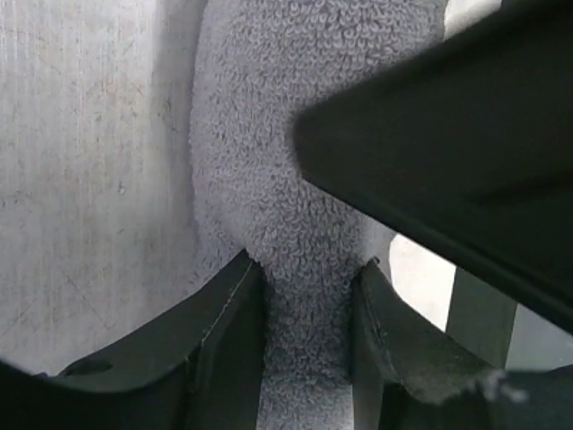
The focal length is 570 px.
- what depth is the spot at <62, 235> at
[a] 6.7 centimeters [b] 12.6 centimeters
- b
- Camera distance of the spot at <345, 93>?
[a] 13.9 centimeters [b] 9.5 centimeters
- b
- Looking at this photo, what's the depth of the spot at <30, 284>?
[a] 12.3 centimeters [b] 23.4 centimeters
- a
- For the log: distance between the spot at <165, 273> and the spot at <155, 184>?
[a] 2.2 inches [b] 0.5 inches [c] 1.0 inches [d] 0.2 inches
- c
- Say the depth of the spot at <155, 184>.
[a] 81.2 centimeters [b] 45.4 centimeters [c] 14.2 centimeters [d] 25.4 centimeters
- c
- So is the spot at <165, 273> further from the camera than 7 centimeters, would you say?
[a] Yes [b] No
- a
